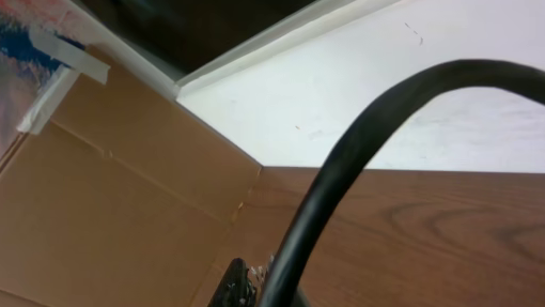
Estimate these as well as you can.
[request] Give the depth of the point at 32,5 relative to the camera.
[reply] 772 mm
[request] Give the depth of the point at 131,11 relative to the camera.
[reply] 752 mm
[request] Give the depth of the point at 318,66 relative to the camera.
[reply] 556 mm
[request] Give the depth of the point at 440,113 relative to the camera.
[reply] 515 mm
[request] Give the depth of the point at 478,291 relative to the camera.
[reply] 493 mm
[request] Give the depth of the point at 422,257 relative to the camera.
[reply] 578 mm
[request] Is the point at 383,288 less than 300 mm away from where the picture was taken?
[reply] no
